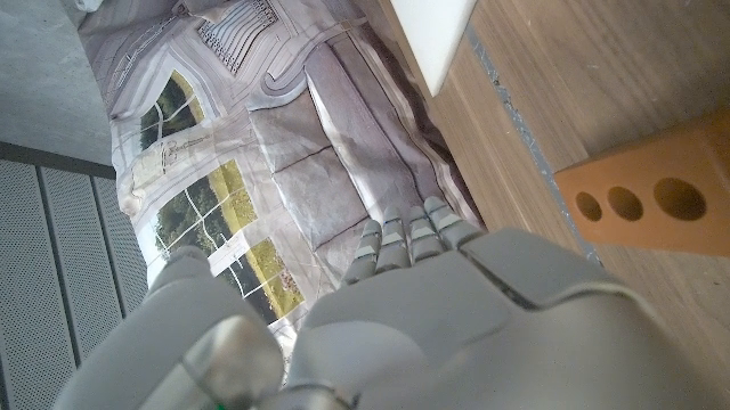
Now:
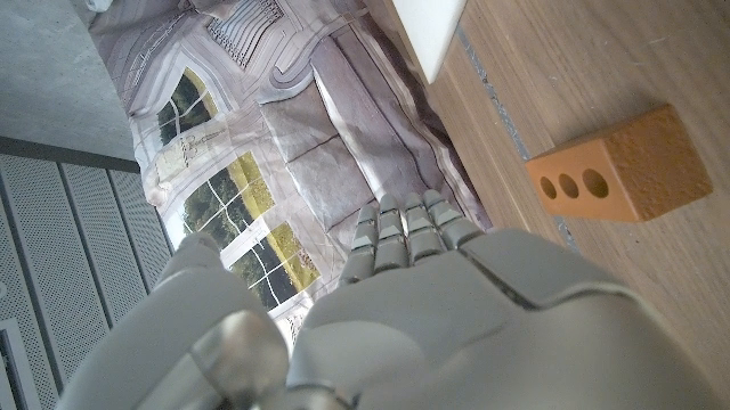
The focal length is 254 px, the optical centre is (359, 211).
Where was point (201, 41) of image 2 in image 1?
[191, 44]
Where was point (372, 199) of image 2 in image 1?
[365, 217]
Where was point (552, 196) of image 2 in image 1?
[595, 217]
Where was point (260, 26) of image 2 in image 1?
[253, 31]
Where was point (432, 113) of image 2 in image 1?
[432, 127]
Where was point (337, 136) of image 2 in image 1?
[329, 147]
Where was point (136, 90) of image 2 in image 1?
[119, 92]
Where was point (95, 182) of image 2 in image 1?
[76, 189]
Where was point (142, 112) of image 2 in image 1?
[124, 115]
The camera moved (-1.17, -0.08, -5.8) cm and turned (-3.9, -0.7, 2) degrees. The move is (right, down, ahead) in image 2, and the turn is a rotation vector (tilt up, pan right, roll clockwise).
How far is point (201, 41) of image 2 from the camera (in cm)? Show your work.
Match in image 1: (191, 44)
Lens distortion: small, but non-square pixels can throw off triangulation
Depth ~ 69.9 cm
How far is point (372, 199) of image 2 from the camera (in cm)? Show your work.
Match in image 1: (365, 217)
Lens distortion: small
Corrected for the turn = (365, 217) rotated by (3.9, 0.7, -2) degrees = (368, 199)
Shift in x = 368 - 372 = -4 px, too small to triangulate
Depth ~ 63.1 cm
